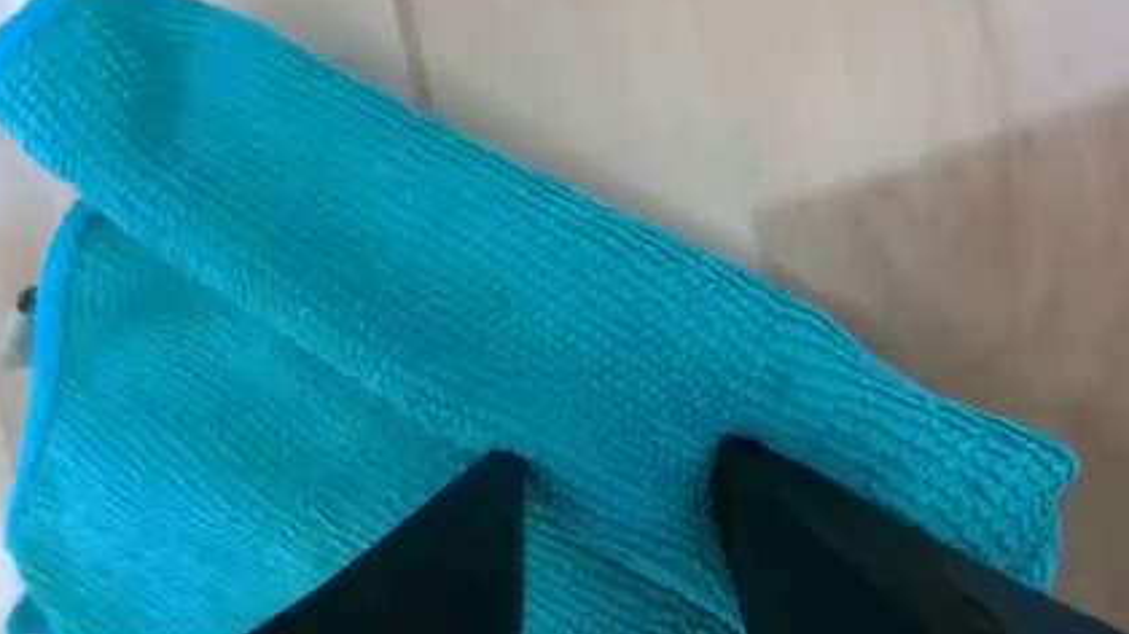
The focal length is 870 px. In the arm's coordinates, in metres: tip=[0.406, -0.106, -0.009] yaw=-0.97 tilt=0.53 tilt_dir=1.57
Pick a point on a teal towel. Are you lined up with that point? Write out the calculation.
Teal towel: pixel (482, 350)
Where the gripper would land: (620, 483)
Error right in the picture ~ -0.013 m
Error up in the picture ~ 0.017 m
Picture right, in the arm's axes = (cos(yaw), sin(yaw)) = (cos(-0.97), sin(-0.97)) = (0.565, -0.825)
Picture up, in the arm's axes = (-sin(yaw), cos(yaw)) = (0.825, 0.565)
Move = error right * picture right + error up * picture up = -0.013 * (0.565, -0.825) + 0.017 * (0.825, 0.565) = (0.007, 0.020) m
Goal = tip + move = (0.406, -0.106) + (0.007, 0.020) = (0.413, -0.086) m
Distance to move = sqrt(0.007**2 + 0.020**2) = 0.021 m
Lined up (within 0.02 m)? 0.021 >= 0.02, so no
